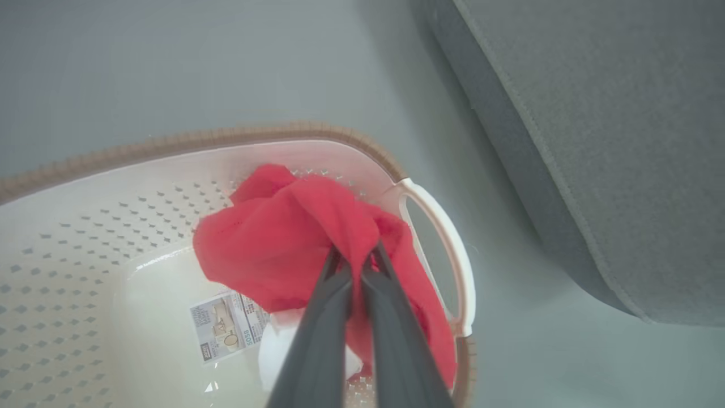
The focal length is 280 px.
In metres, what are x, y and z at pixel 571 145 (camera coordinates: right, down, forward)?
(0.205, -0.070, 0.266)

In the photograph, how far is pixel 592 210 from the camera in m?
0.27

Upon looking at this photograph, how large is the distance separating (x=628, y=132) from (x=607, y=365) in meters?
0.40

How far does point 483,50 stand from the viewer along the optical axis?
1.037ft

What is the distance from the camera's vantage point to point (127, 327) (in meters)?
0.25

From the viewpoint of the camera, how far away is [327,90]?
387 millimetres

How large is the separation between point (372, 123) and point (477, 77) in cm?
14.7

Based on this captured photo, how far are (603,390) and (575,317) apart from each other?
119 mm

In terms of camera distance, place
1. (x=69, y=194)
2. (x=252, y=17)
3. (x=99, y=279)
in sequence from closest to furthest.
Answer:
(x=69, y=194)
(x=99, y=279)
(x=252, y=17)

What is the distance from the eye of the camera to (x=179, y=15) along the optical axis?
34.6 cm

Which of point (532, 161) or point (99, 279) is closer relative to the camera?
point (99, 279)

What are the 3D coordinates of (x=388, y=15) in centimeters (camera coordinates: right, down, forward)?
(4.1, -34.3, 45.7)

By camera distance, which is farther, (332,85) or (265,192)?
(332,85)

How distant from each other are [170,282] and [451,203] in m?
0.36

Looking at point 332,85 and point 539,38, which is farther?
point 332,85

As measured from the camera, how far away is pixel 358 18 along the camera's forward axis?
0.44 metres

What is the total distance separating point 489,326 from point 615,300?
147mm

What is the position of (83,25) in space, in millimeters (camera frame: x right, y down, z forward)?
(-344, -234, 307)

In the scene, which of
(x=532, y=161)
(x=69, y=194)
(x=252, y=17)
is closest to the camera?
(x=69, y=194)

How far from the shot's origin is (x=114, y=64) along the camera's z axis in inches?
12.17

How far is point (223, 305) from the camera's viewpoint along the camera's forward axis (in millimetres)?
280

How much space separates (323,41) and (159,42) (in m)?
0.22

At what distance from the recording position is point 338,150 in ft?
0.68
